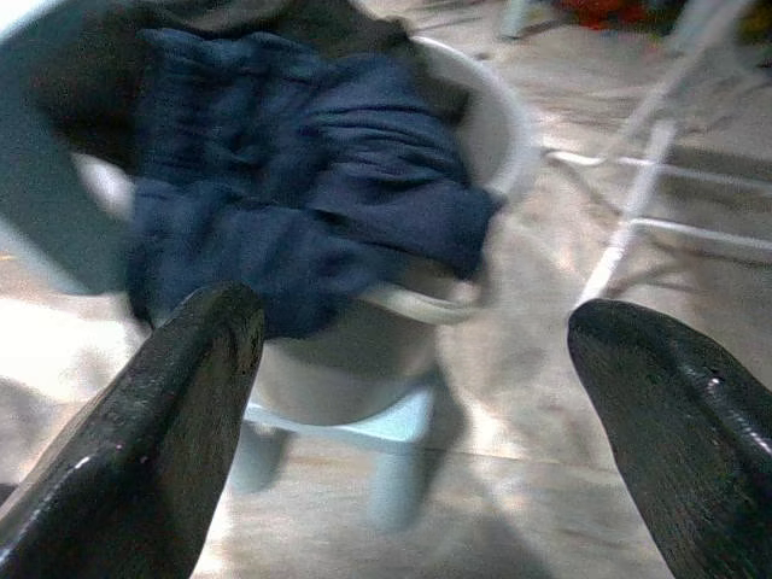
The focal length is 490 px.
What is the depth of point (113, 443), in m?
0.055
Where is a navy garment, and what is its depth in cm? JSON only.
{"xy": [298, 171], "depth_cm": 29.2}
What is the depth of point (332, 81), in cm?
31.6
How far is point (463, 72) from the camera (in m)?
0.420
